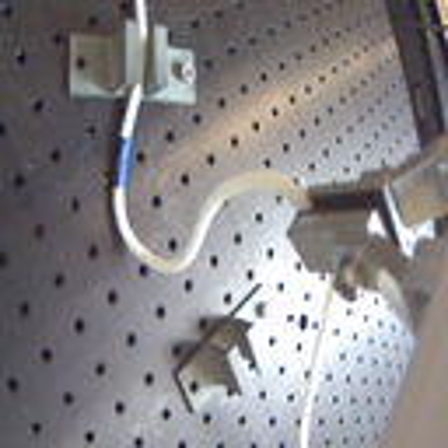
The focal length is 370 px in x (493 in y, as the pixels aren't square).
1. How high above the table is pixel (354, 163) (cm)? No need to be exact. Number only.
0
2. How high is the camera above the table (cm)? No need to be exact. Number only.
22
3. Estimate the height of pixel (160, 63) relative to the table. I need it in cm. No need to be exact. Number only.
3
